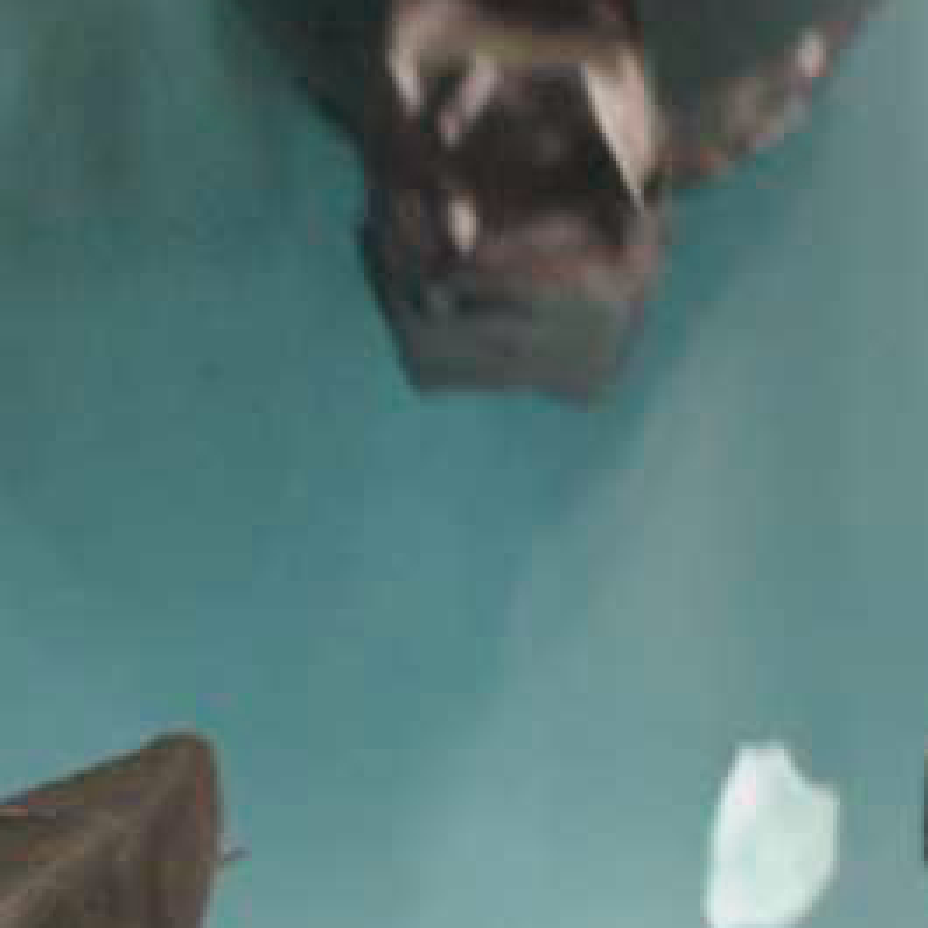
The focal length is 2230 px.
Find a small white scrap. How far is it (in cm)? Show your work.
Pixel: (772, 842)
Endpoints: (710, 838), (839, 851)
Size in the image = √((839 - 710)² + (851 - 838)²) = 130 px
Actual size ≈ 1.2 cm
Distance from the camera = focal length · actual size / size in the image = 2230 · 1.2 / 130 = 20.6 cm
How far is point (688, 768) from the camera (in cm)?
21.1
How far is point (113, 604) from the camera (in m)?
0.214
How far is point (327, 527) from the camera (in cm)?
21.4
